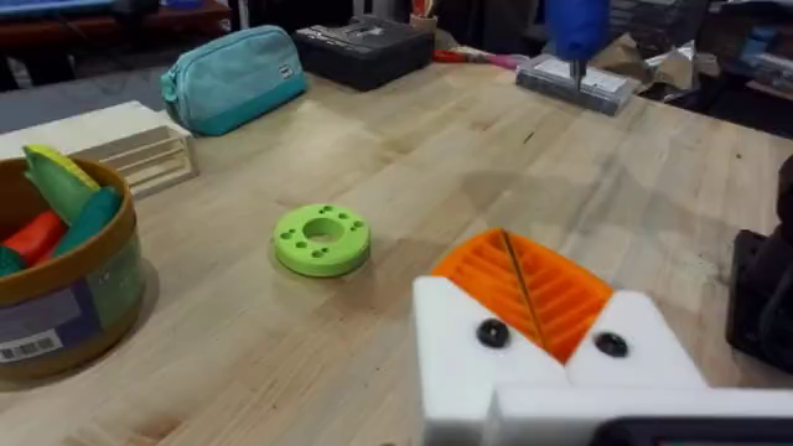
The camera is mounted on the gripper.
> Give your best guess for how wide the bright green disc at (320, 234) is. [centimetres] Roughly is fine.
Probably around 8 centimetres.
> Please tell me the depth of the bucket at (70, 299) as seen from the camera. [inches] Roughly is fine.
About 11 inches.
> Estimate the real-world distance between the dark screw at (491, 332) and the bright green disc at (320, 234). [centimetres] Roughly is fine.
I'd say 34 centimetres.
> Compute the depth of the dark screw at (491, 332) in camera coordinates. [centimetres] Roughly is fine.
Somewhere near 11 centimetres.
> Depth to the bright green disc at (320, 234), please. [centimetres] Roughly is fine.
The bright green disc at (320, 234) sits about 44 centimetres away.
